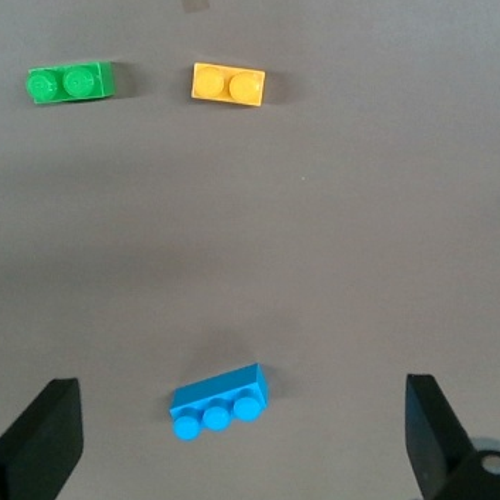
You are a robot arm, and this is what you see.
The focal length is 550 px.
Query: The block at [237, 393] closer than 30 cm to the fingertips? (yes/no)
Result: no
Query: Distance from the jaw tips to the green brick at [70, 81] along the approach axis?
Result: About 31 cm.
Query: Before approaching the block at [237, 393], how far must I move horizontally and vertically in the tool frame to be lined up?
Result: Aligning the claw with the block at [237, 393] in the gripper frame takes 3 cm to the left and 19 cm down.
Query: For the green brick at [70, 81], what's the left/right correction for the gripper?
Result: 17 cm to the left to line up with the green brick at [70, 81].
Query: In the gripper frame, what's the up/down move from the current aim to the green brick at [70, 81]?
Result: Go 12 cm up.
